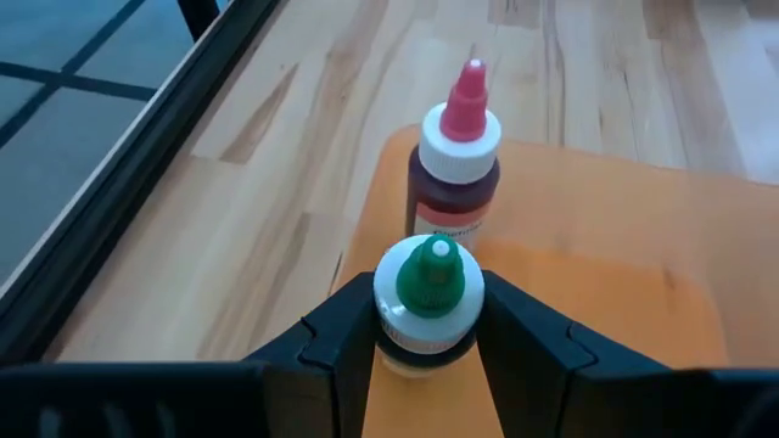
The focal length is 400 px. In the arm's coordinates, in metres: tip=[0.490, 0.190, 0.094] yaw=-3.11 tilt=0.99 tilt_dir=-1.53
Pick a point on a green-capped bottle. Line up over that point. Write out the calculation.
Green-capped bottle: pixel (427, 298)
Going straight down, the gripper lands at: (428, 292)
Offset right in the picture ≈ -0.001 m
Offset up in the picture ≈ -0.012 m
Picture right, in the arm's axes = (cos(yaw), sin(yaw)) = (cos(-3.11), sin(-3.11)) = (-1.000, -0.032)
Picture up, in the arm's axes = (-sin(yaw), cos(yaw)) = (0.032, -1.000)
Move = offset right × picture right + offset up × picture up = -0.001 × (-1.000, -0.032) + (-0.012) × (0.032, -1.000) = (0.001, 0.012) m
Goal = tip + move = (0.490, 0.190) + (0.001, 0.012) = (0.491, 0.202) m
Distance to move = √(0.001² + 0.012²) = 0.012 m
Lined up to begin with (within 0.02 m)? 0.012 < 0.02, so yes
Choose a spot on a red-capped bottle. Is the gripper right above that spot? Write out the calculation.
Red-capped bottle: pixel (454, 164)
Going straight down, the gripper lands at: (428, 292)
Offset right in the picture ≈ 0.011 m
Offset up in the picture ≈ 0.045 m
Picture right, in the arm's axes = (cos(yaw), sin(yaw)) = (cos(-3.11), sin(-3.11)) = (-1.000, -0.032)
Picture up, in the arm's axes = (-sin(yaw), cos(yaw)) = (0.032, -1.000)
Move = offset right × picture right + offset up × picture up = 0.011 × (-1.000, -0.032) + 0.045 × (0.032, -1.000) = (-0.010, -0.045) m
Goal = tip + move = (0.490, 0.190) + (-0.010, -0.045) = (0.480, 0.145) m
Distance to move = √((-0.010)² + (-0.045)²) = 0.046 m
Lined up (within 0.02 m)? 0.046 ≥ 0.02, so no
